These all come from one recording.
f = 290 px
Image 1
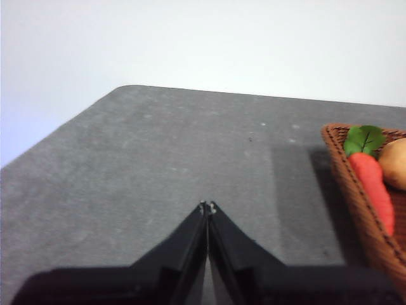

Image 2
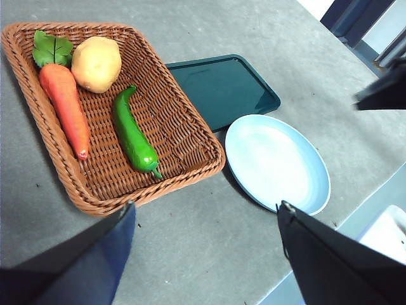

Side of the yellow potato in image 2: left.
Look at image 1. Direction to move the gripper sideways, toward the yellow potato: right.
